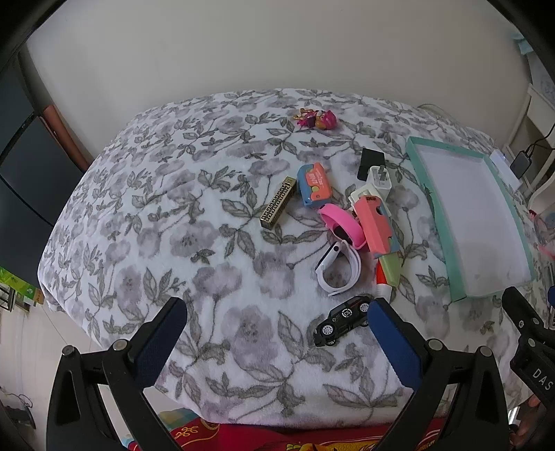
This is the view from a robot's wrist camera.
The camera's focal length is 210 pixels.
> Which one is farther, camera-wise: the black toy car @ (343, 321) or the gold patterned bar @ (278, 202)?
The gold patterned bar, it's more distant.
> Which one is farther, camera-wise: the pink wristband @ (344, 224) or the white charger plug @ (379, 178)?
The white charger plug, it's more distant.
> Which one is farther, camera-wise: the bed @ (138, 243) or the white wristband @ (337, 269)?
The bed, it's more distant.
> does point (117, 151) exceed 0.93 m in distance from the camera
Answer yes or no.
no
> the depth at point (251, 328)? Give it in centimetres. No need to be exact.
Estimated at 22 cm.
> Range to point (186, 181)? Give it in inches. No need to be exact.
I'd estimate 14 in.
